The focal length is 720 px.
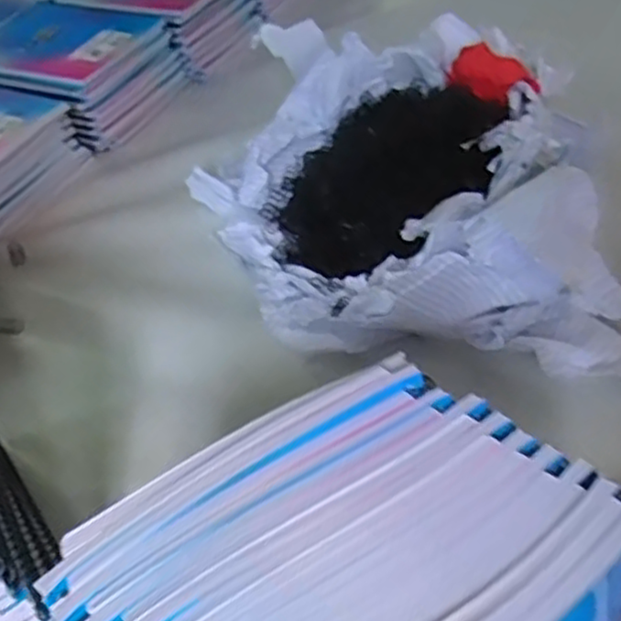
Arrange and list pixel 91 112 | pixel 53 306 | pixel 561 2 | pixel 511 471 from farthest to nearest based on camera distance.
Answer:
pixel 561 2 > pixel 91 112 > pixel 53 306 > pixel 511 471

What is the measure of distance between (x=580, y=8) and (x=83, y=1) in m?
0.70

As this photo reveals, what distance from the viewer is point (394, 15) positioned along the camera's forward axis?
3.550 ft

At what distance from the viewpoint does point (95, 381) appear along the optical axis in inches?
22.15

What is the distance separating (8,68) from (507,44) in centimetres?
51.2

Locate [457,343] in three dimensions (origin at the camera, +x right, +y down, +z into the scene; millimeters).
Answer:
(109, 24, 534)

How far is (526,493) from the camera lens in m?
0.24

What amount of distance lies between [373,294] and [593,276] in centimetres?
14.6

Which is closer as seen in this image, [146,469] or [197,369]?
[146,469]

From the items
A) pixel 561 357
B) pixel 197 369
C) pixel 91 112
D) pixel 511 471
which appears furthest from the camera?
pixel 91 112

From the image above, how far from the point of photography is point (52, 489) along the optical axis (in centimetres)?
49.7

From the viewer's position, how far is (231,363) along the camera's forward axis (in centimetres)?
55.4

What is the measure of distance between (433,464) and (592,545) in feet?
0.19

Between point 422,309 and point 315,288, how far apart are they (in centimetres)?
8.6

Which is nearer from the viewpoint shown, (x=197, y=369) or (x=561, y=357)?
(x=561, y=357)

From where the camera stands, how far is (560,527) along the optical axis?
0.23m

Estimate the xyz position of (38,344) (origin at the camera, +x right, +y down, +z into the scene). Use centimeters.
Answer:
(-22.4, 2.8, 60.0)

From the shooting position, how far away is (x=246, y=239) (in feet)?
1.96

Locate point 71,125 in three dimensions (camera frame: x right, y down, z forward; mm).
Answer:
(-247, -192, 742)

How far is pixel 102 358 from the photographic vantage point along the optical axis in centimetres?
57.9

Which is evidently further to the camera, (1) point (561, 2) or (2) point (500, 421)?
(1) point (561, 2)

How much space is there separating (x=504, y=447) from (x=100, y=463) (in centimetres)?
33.5

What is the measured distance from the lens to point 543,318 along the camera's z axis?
0.53 m
